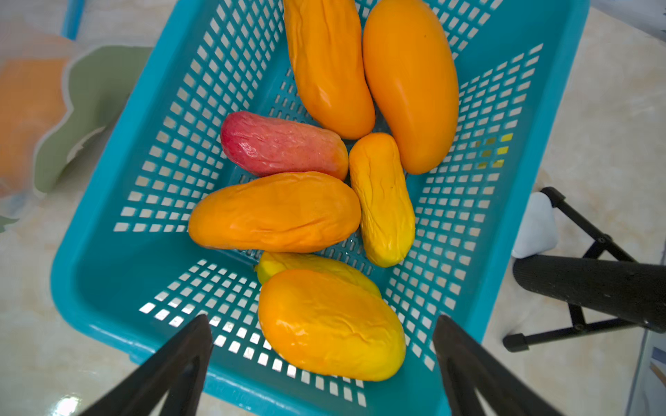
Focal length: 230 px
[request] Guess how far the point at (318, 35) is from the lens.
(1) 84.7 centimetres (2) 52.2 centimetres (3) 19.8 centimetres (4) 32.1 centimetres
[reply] (3)
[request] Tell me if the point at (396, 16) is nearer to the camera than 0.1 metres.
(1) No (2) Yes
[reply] (1)
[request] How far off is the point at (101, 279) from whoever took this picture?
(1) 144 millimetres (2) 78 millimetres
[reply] (1)
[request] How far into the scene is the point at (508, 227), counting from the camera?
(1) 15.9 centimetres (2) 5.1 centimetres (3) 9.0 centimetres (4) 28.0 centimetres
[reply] (1)
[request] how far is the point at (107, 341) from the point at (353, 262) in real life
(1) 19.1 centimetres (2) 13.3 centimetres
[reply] (1)
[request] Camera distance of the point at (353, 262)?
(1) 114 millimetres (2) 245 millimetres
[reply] (2)
